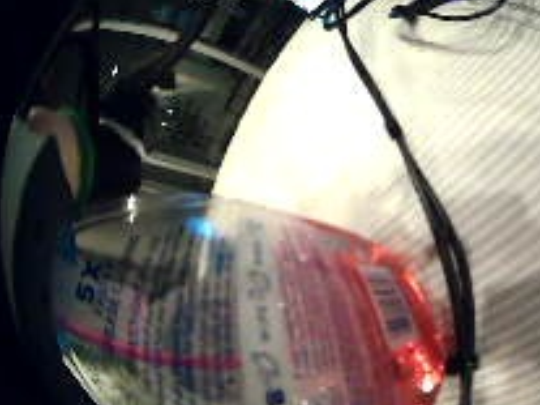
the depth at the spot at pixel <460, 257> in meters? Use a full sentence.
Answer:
From the lens, the spot at pixel <460, 257> is about 0.068 meters away.
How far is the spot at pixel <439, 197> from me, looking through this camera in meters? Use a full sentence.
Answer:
From the viewpoint of this photo, the spot at pixel <439, 197> is 0.084 meters away.
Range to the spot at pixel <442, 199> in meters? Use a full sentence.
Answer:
The scene depth at the spot at pixel <442, 199> is 0.082 meters.
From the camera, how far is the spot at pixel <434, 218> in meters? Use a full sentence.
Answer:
Measured from the camera, the spot at pixel <434, 218> is 0.082 meters away.
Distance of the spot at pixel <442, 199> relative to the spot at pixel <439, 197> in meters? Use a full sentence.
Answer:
Between the spot at pixel <439, 197> and the spot at pixel <442, 199>, the distance is 0.002 meters.
